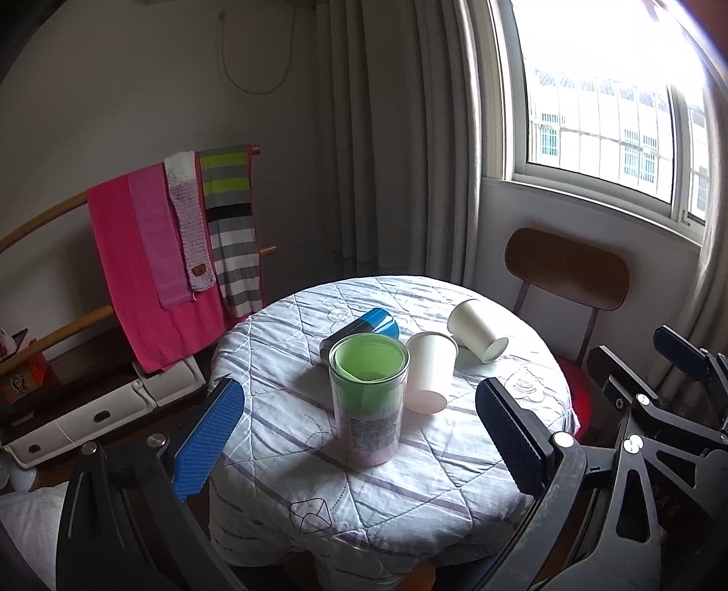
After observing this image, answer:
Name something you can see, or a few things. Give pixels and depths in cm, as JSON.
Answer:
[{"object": "striped scarf", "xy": [232, 227], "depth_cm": 104.7}, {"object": "round quilted worktop", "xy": [454, 490], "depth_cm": 22.5}]

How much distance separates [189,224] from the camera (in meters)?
0.927

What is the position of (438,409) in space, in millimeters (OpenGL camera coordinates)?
(97, -134, -312)

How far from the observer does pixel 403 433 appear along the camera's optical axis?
29.9 centimetres

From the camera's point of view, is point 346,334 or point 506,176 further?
point 506,176

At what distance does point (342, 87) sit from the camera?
1065mm

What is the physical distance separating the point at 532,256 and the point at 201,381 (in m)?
1.461

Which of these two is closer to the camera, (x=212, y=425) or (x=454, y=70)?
(x=212, y=425)

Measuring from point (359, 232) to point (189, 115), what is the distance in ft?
3.519

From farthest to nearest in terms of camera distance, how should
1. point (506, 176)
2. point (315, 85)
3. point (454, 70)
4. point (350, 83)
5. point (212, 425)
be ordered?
1. point (315, 85)
2. point (350, 83)
3. point (506, 176)
4. point (454, 70)
5. point (212, 425)

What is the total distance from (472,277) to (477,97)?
685 mm

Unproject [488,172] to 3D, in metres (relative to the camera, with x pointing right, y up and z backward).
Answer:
(0.482, 0.469, -0.880)

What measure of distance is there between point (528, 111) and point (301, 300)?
1.104 metres

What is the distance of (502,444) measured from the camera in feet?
0.260

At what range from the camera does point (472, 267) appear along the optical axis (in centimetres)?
100.6

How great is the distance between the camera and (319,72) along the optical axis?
1.174 meters

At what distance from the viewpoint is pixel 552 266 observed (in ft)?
2.398

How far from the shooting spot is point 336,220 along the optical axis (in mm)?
1500
